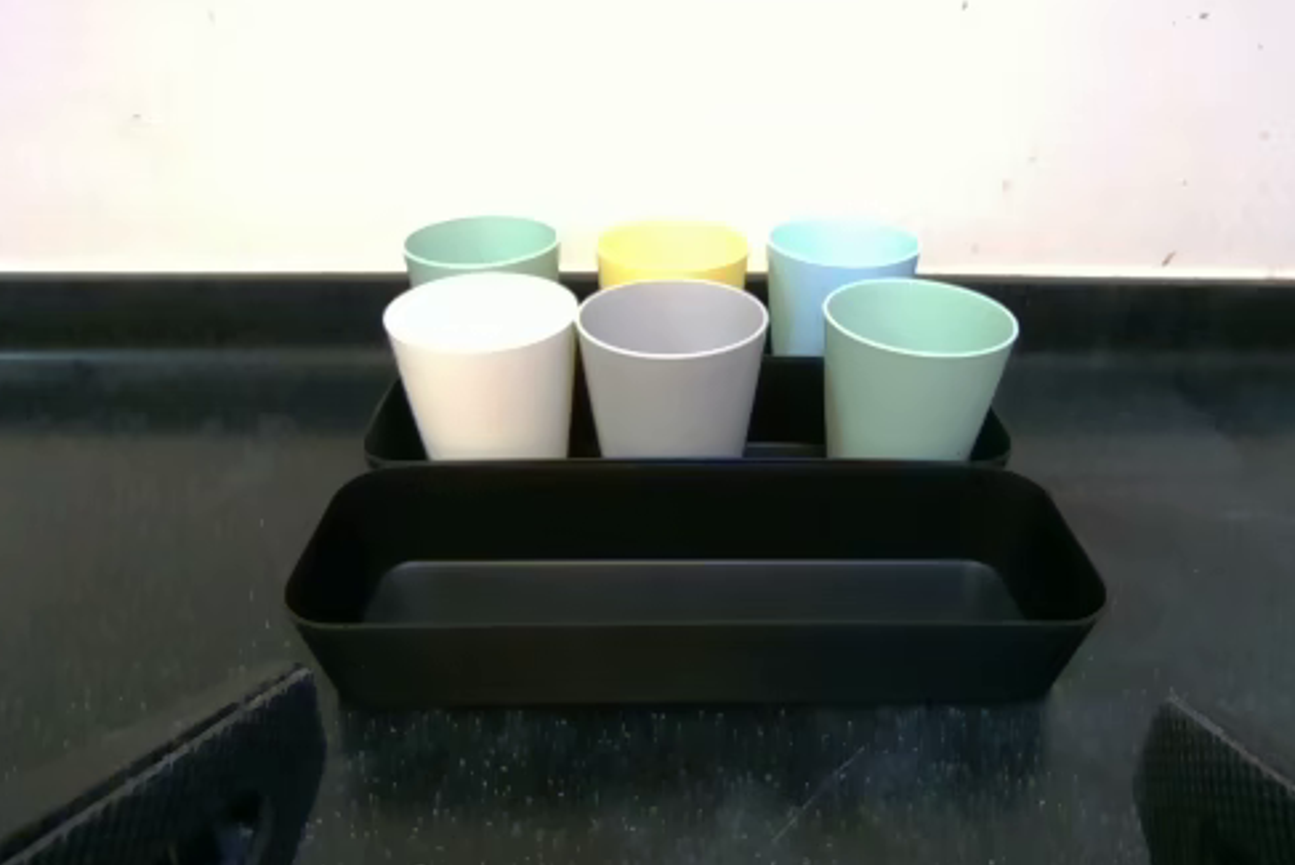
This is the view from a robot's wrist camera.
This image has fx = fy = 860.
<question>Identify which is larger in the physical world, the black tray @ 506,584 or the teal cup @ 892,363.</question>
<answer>black tray</answer>
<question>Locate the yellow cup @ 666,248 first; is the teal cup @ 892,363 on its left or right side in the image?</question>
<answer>right</answer>
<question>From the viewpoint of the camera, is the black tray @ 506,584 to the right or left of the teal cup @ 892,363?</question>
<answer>left</answer>
